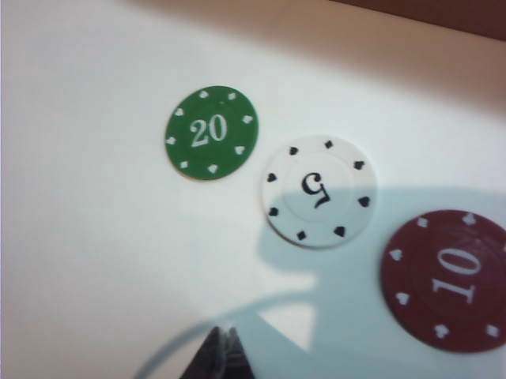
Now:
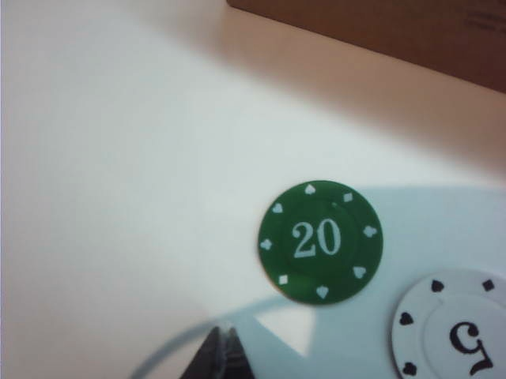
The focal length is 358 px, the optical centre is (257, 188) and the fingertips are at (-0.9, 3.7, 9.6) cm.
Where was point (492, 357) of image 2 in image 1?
[330, 194]
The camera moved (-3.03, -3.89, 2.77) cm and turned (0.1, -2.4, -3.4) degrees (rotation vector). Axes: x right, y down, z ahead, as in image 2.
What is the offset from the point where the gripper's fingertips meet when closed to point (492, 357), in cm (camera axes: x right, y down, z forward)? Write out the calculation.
Match in image 1: (330, 194)
Lens distortion: small
With the camera's turn undone = (330, 194) rotated by (-0.1, 2.4, 3.4) degrees = (345, 199)
Shift in y = 199 − 357 = -158 px
Pixels from centre = 199 − 188 = 11 px
Depth = (focal length × move down − pixels from centre × move ahead) / shift = (358 × (-3.89) − 11 × 2.77) / (-158) = (-1392.62 − 30.47) / (-158) = -1423.09 / (-158) = 9.0 cm
Right of the camera = (x − centre x) × depth / focal length = (492 − 257) × 9.0 / 358 = 5.9 cm
Down from the camera = (y − centre y) × depth / focal length = (357 − 188) × 9.0 / 358 = 4.2 cm
Offset = (right, down, depth) − fingertips = (5.9, 4.2, 9.0) − (-0.9, 3.7, 9.6) = (6.8, 0.5, -0.6) cm
Would closing now pinch that exact spot? no
